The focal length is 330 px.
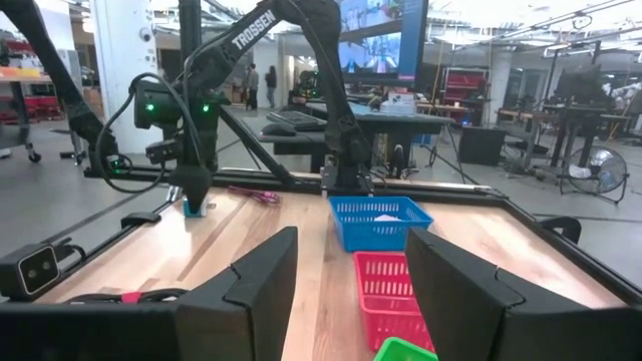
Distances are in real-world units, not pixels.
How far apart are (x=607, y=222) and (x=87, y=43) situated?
546.8 cm

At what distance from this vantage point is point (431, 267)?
8.6 cm

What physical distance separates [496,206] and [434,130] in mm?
630

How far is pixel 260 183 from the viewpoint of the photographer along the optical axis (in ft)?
2.55

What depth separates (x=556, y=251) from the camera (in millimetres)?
559

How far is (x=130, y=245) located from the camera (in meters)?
0.50

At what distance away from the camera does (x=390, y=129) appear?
1.25 metres

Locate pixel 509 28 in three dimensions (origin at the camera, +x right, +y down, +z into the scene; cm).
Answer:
(217.4, -178.7, 374.2)

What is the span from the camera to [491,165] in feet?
12.94

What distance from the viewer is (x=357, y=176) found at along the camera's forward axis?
2.524 feet

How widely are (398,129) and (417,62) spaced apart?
10.06 inches

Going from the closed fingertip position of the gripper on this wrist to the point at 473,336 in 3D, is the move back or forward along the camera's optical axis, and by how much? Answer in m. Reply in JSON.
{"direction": "back", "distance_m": 0.041}

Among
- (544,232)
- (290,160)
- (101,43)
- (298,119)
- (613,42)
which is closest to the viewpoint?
(544,232)

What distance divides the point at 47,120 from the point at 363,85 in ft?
14.78

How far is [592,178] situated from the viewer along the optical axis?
11.180ft

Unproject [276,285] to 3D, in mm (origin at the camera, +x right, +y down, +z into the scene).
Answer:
(-11, 24, 75)

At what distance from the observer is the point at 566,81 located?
3.69 m

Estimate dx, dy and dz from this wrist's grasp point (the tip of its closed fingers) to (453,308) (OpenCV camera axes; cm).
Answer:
(2.0, 1.1, -3.3)

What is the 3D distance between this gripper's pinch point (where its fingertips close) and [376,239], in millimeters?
418

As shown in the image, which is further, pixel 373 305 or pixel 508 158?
pixel 508 158

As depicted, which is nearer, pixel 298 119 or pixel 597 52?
pixel 298 119

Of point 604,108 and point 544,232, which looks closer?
point 544,232

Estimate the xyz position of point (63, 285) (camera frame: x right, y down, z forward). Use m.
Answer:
(-0.318, 0.127, 0.397)

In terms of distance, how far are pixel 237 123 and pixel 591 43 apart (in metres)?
4.47

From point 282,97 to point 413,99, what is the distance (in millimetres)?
2633

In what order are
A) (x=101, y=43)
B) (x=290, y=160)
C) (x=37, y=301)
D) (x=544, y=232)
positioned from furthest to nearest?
1. (x=101, y=43)
2. (x=290, y=160)
3. (x=544, y=232)
4. (x=37, y=301)

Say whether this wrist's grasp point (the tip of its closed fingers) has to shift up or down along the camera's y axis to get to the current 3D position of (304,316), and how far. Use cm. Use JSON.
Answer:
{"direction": "down", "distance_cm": 13.4}
